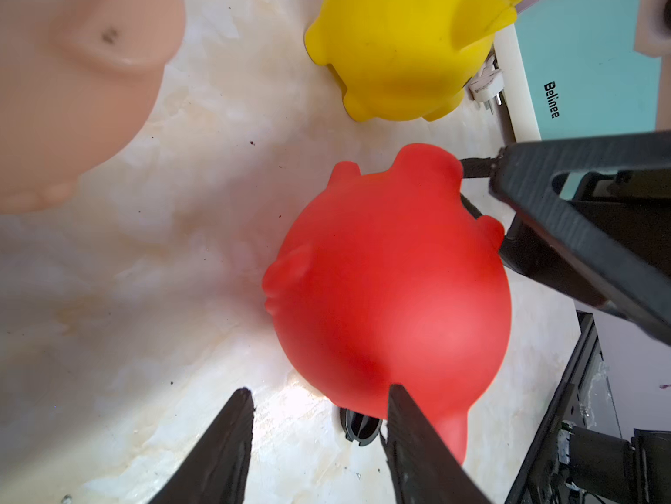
> If the gripper and the yellow pig were listed in the camera's left-to-right order, would the yellow pig come last?
Yes
> Which is nearer to bumping into the top border of the picture: the yellow pig or the red piggy bank?
The yellow pig
> If the yellow pig slid a bit rightward in the camera's view, would the room between it and the gripper become smaller or larger?
Larger
